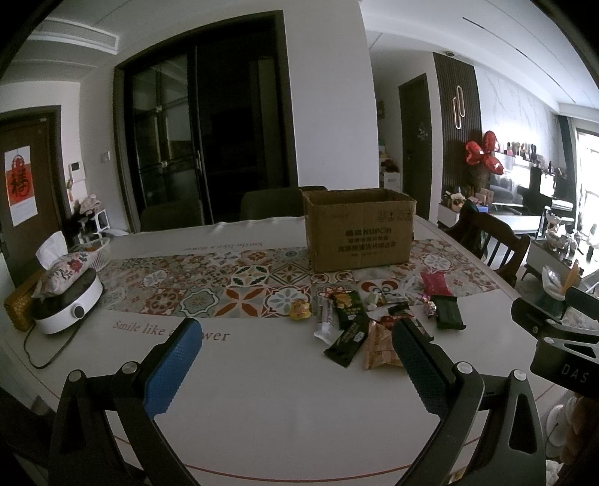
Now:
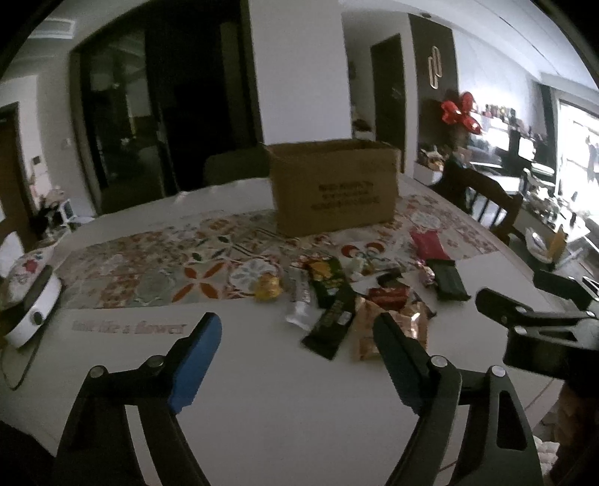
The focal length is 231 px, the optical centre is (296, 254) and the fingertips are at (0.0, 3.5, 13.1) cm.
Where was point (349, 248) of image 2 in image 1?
[368, 285]
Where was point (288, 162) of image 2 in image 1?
[321, 210]
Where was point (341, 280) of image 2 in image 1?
[359, 308]
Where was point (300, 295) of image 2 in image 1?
[326, 318]
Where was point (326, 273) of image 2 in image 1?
[347, 302]
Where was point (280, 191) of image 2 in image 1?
[313, 234]
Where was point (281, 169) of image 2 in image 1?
[315, 216]
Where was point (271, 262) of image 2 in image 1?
[303, 291]
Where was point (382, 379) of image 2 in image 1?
[386, 384]
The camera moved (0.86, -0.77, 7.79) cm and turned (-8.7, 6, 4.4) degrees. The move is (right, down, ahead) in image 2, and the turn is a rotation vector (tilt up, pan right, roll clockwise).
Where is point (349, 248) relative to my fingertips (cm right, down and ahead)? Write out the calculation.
Same point in image 1: (368, 285)
Lens distortion: small
Corrected for the turn = (368, 285) rotated by (8.7, -6, -4.4) degrees = (343, 245)
Disparity in x = 343 - 349 = -6 px, too small to triangulate
Depth by eye: about 37.4 cm
Right of the camera = (x - centre x) * depth / focal length = (349 - 296) * 37.4 / 231 = 8.6 cm
Down from the camera = (y - centre y) * depth / focal length = (248 - 254) * 37.4 / 231 = -1.0 cm
Offset = (right, down, depth) - fingertips = (8.6, -1.0, 37.4) - (0.0, 3.5, 13.1) = (8.6, -4.5, 24.3) cm
Between the fingers? no
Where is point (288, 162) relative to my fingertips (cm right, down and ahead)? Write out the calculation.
Same point in image 1: (321, 210)
Lens distortion: too large to triangulate
Depth by eye: about 33.3 cm
Right of the camera: about -1.2 cm
Down from the camera: about -14.0 cm
Offset = (right, down, depth) - fingertips = (-1.2, -14.0, 33.3) - (0.0, 3.5, 13.1) = (-1.2, -17.5, 20.2) cm
Between the fingers? no
